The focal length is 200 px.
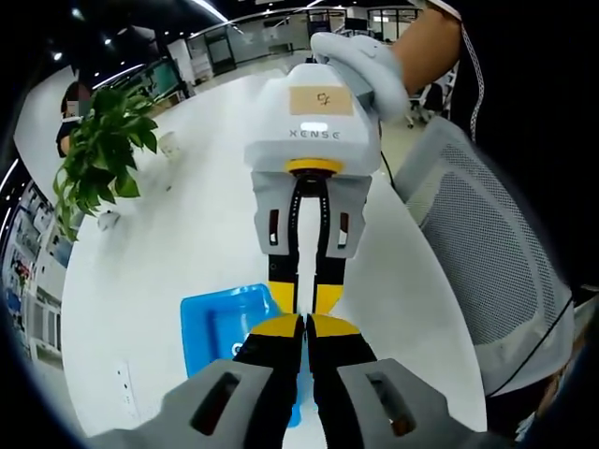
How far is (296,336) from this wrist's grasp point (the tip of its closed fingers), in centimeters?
3.0

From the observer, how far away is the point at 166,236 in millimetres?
337

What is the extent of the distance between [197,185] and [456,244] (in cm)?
53.2

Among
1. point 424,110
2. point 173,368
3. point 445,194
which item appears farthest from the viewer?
point 424,110

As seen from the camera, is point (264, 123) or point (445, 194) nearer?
point (264, 123)

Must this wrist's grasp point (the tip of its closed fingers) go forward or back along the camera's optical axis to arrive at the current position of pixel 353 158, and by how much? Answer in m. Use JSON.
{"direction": "back", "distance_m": 0.037}

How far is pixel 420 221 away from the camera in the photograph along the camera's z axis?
12.59 inches

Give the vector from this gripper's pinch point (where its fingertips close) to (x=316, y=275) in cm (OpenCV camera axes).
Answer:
(0.7, -2.0, 3.3)

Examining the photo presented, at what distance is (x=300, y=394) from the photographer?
17.3 cm

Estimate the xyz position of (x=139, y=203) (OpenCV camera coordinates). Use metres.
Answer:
(-0.469, -0.063, 0.421)

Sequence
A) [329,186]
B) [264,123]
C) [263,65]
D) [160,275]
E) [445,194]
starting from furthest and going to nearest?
1. [263,65]
2. [160,275]
3. [445,194]
4. [329,186]
5. [264,123]

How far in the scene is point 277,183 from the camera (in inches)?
5.48

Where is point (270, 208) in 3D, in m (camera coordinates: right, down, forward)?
(-0.024, -0.013, 0.144)

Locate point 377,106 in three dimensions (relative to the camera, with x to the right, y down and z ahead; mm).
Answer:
(38, -61, 82)

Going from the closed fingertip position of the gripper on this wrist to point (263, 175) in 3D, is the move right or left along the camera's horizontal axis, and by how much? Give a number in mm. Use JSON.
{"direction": "left", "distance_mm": 32}

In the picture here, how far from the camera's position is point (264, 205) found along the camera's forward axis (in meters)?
0.144

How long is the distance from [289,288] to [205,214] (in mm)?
280

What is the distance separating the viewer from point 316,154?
7.7 cm

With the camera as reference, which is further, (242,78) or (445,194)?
(242,78)

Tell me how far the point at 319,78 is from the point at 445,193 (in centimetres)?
29.9

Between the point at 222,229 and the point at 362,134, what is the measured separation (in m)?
0.307

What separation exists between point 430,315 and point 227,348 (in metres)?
0.272

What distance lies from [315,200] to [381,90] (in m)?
0.266

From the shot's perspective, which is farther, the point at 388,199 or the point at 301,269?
the point at 388,199

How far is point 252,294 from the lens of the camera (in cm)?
21.2

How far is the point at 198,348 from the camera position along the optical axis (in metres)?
0.189

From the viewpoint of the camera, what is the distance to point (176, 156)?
0.517 m
